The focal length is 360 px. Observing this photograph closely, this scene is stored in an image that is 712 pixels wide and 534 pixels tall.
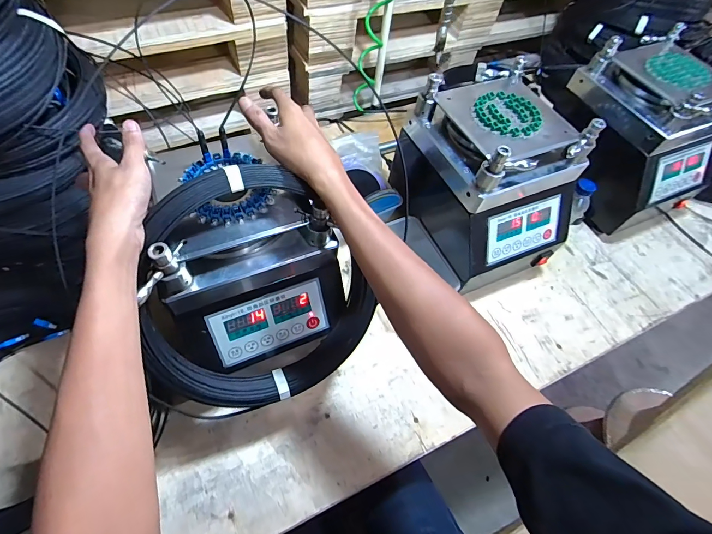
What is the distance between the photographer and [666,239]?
0.852m

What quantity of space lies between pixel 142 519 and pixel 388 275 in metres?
0.275

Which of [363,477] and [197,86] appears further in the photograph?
[197,86]

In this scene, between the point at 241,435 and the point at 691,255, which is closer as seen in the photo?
the point at 241,435

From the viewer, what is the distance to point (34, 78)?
1.450 feet

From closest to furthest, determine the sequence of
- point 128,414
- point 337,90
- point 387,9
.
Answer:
point 128,414
point 387,9
point 337,90

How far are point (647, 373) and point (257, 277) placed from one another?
5.594 feet

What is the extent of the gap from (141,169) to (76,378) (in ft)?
0.639

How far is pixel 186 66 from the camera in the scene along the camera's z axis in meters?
0.886

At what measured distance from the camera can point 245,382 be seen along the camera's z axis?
0.476 meters

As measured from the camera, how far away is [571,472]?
10.14 inches

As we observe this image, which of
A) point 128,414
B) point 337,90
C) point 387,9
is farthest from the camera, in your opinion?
point 337,90

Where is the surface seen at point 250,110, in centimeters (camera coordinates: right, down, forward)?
(-12.1, -17.9, 39.9)

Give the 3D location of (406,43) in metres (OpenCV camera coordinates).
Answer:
(0.135, -0.613, 0.974)

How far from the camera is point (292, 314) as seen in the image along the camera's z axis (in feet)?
1.621

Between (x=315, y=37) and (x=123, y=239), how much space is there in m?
0.741

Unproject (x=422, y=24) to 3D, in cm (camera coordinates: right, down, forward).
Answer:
(17.0, -63.5, 93.0)

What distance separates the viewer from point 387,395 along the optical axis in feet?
1.974

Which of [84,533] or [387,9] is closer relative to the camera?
[84,533]

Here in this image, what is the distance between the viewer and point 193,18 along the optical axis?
73.6 cm

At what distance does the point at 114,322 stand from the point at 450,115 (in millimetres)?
520

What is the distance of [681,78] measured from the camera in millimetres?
665

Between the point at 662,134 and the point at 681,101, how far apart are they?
0.055 meters
